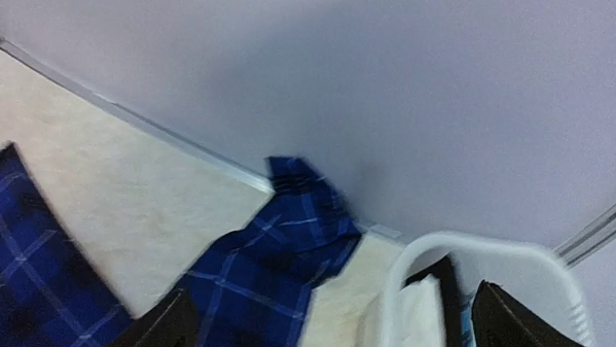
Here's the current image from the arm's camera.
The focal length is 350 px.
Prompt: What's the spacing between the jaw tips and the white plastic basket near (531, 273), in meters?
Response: 0.398

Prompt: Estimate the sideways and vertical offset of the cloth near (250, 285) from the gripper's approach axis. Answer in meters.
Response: left: 0.093 / down: 0.231

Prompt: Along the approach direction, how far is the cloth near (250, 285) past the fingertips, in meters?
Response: 0.201

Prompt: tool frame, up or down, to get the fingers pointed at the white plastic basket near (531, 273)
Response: down

